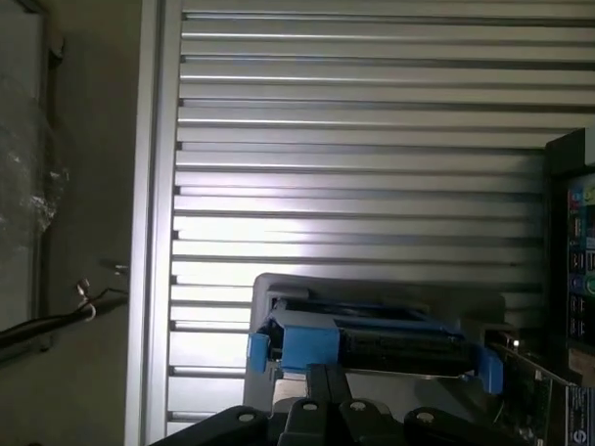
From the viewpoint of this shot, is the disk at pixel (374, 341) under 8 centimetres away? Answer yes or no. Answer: No
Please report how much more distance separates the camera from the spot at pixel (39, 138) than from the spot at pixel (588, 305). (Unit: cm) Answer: 77.9 centimetres
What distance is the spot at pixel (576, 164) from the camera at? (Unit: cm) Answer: 29.0 centimetres
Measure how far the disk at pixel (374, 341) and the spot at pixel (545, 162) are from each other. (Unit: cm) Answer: 25.5 centimetres
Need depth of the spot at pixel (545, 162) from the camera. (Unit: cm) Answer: 32.9 centimetres
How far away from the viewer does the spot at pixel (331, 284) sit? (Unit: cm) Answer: 33.1 centimetres
